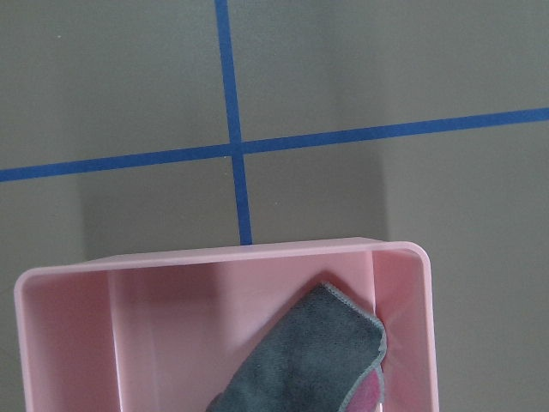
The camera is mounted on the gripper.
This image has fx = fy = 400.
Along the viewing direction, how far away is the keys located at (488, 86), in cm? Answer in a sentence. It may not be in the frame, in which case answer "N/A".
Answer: N/A
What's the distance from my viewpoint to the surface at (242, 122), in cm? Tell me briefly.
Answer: About 33.4 centimeters.
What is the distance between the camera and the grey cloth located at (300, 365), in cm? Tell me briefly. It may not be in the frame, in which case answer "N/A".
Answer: Maybe 32.5 centimeters.
